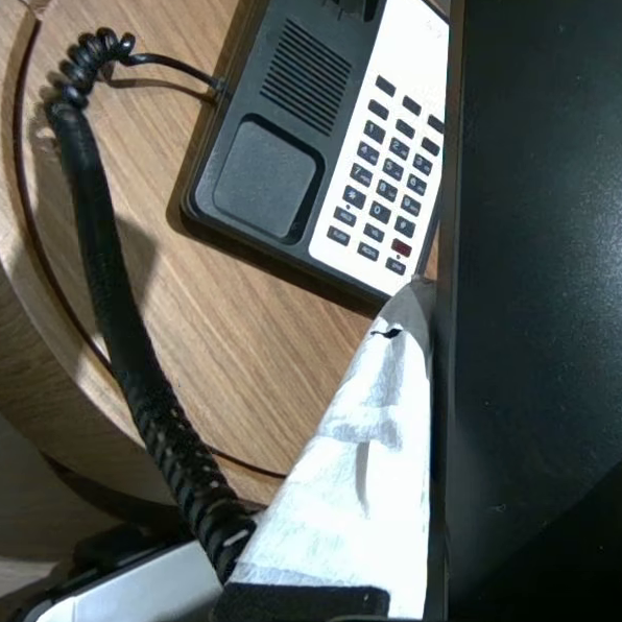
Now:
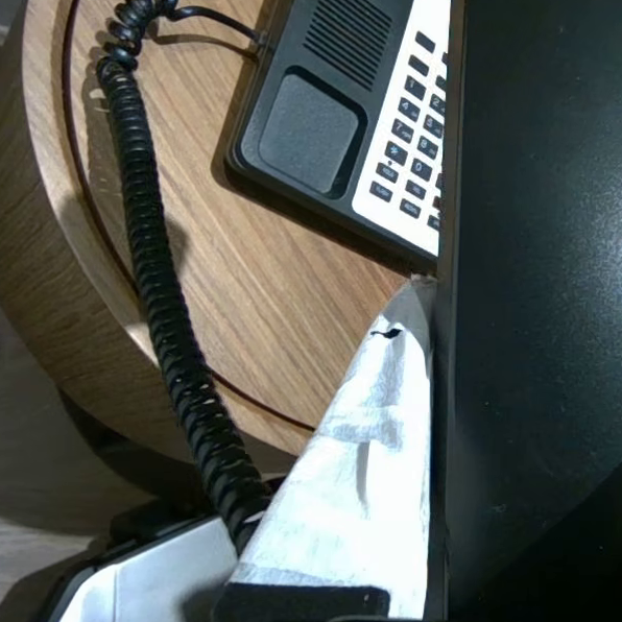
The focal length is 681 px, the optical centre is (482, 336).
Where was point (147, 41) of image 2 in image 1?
[101, 84]
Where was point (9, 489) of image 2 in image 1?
out of view
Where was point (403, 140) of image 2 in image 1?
[361, 184]
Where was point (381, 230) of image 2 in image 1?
[338, 273]
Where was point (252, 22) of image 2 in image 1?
[210, 66]
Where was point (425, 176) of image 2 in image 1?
[384, 219]
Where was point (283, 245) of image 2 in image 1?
[239, 289]
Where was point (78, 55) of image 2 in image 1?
[29, 102]
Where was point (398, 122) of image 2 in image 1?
[356, 166]
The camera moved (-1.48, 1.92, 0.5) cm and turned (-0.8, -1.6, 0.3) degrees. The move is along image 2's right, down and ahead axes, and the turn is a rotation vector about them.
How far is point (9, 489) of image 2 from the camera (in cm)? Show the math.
Match in image 1: out of view, so can't triangulate
Depth by eye: about 78.0 cm
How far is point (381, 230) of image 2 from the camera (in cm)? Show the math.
Match in image 1: (338, 273)
Lens distortion: small
Corrected for the turn = (338, 273) rotated by (0.8, 1.6, -0.3) degrees = (357, 264)
Disparity in y = 264 - 230 = 34 px
Pixels from centre = 264 - 336 = -72 px
Depth = (focal length * move down - pixels from centre * move ahead) / disparity = (681 * 1.92 - (-72) * 0.5) / 34 = (1307.52 - (-36)) / 34 = 1343.52 / 34 = 39.5 cm
